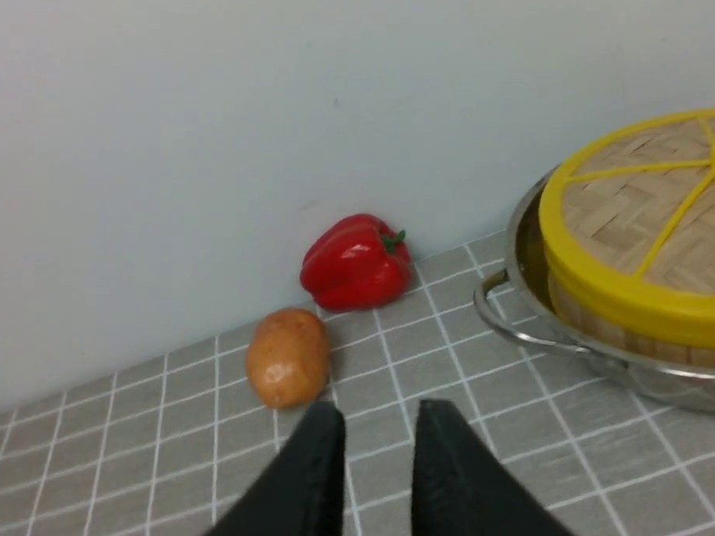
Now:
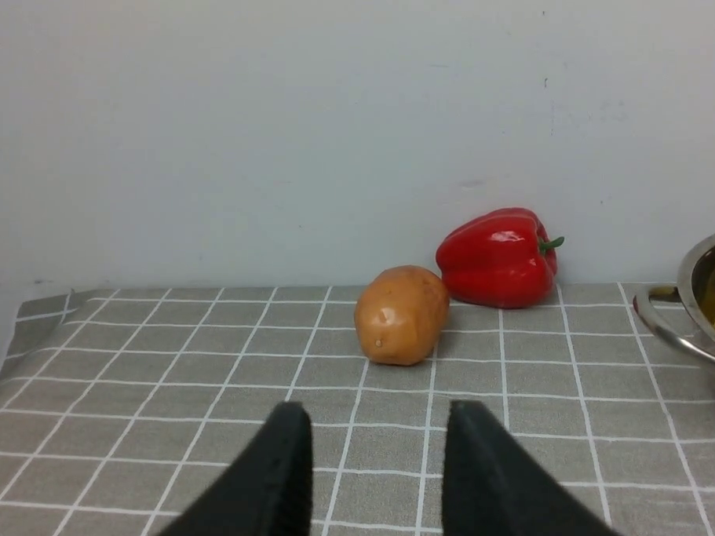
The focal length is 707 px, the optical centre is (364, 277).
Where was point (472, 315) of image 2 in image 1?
[351, 324]
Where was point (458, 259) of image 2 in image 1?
[322, 280]
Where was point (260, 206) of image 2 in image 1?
[121, 290]
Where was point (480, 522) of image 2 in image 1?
on the gripper
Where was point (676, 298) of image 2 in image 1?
[507, 281]
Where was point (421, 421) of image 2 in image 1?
hidden
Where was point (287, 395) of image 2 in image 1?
[214, 472]
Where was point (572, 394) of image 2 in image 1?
[455, 378]
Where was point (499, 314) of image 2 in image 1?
[374, 314]
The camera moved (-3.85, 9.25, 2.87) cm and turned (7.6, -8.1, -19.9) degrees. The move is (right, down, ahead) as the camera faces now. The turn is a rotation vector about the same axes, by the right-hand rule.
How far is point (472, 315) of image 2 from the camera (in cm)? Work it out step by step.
Same point in image 1: (351, 324)
Lens distortion: small
Without the rotation = (351, 324) rotated by (-7.6, 8.1, 19.9) degrees = (418, 428)
Parallax in y = 428 − 315 = 113 px
Pixels from centre = 428 − 277 = 151 px
Depth = (focal length × move down − pixels from centre × move ahead) ÷ parallax = (707 × 9.25 − 151 × 2.87) ÷ 113 = (6539.75 − 433.37) ÷ 113 = 6106.38 ÷ 113 = 54.0 cm
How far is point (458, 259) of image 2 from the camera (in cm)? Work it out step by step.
Same point in image 1: (322, 280)
Lens distortion: small
Without the rotation = (322, 280) rotated by (-7.6, 8.1, 19.9) degrees = (406, 375)
Parallax in y = 375 − 259 = 116 px
Pixels from centre = 375 − 277 = 98 px
Depth = (focal length × move down − pixels from centre × move ahead) ÷ parallax = (707 × 9.25 − 98 × 2.87) ÷ 116 = (6539.75 − 281.26) ÷ 116 = 6258.49 ÷ 116 = 54.0 cm
